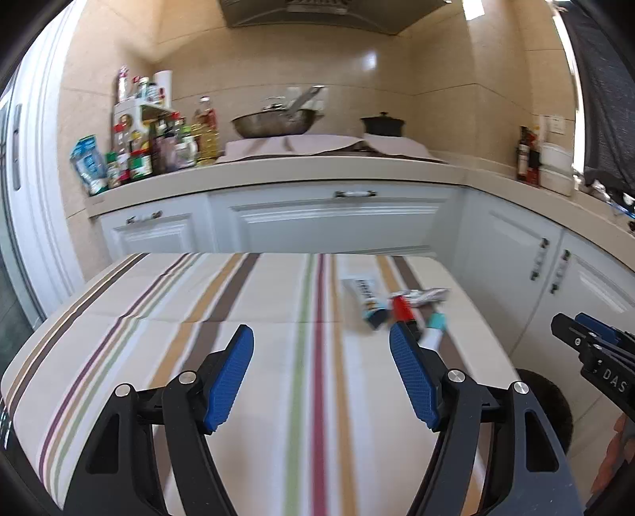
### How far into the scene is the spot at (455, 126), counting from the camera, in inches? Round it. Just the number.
31

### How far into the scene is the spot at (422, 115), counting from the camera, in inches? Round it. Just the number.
38

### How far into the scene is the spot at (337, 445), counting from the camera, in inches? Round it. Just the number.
6

